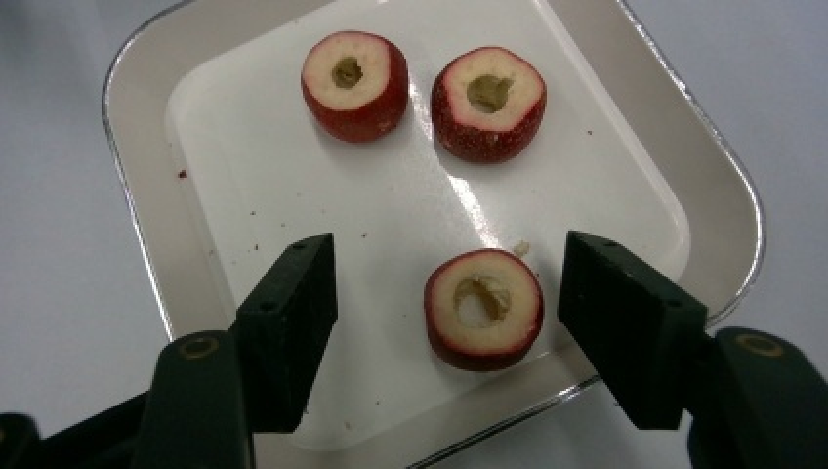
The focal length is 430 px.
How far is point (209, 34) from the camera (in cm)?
14.1
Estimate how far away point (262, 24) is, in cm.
14.5
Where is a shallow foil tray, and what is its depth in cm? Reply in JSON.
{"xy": [225, 200], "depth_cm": 13.4}
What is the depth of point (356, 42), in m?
0.119
